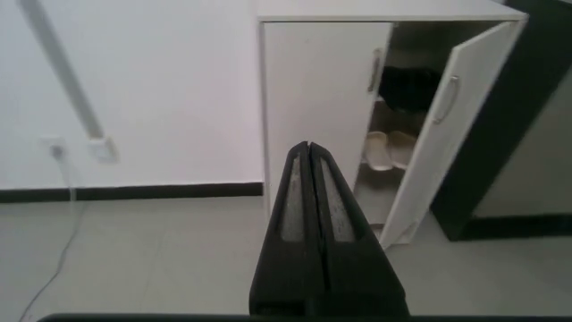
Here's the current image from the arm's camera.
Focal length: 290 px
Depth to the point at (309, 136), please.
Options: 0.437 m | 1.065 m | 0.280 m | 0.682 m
0.682 m
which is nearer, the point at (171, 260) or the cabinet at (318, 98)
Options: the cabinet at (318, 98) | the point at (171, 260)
the cabinet at (318, 98)
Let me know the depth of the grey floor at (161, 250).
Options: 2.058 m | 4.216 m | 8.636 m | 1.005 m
1.005 m
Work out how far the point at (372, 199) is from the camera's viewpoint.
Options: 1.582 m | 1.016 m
1.016 m
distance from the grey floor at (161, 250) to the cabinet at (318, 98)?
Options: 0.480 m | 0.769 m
0.769 m
